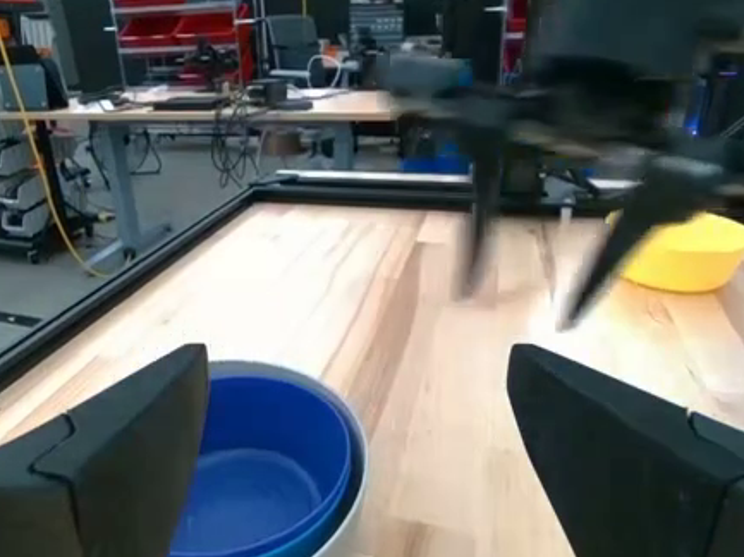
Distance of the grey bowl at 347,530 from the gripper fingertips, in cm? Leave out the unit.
14.8
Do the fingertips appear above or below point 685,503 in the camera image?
above
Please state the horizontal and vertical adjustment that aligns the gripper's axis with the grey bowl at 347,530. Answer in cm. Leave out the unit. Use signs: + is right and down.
[0.4, 12.2]
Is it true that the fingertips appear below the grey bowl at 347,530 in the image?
no
